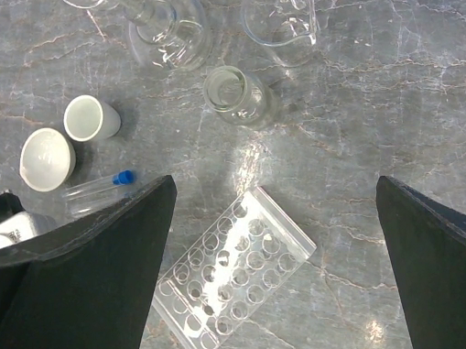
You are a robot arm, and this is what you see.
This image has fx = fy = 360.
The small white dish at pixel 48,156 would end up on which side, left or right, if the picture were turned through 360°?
left

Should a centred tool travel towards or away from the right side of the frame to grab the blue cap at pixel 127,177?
away from

